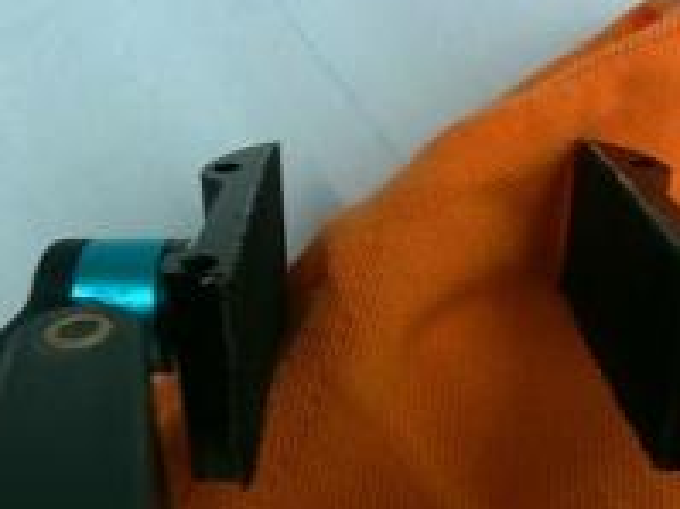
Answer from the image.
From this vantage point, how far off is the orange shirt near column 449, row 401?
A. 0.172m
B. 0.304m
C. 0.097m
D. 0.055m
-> C.
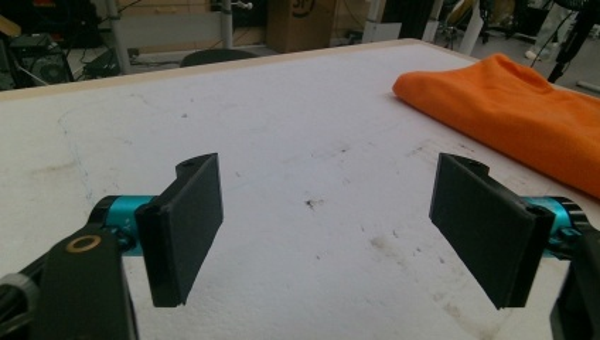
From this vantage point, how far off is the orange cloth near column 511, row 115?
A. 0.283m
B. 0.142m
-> A.
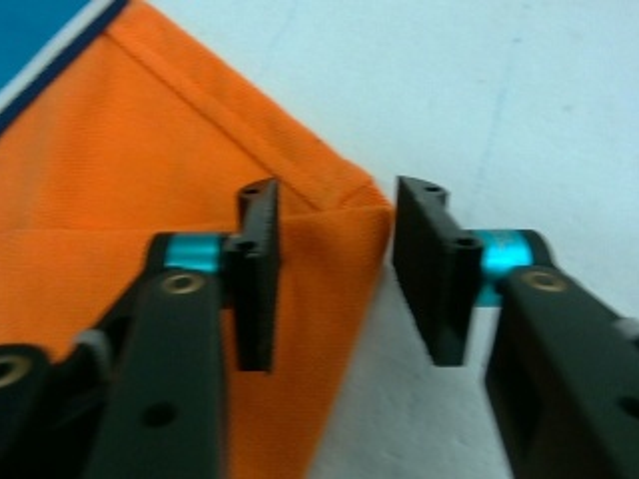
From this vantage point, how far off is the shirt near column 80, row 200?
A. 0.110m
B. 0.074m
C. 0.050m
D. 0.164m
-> A.
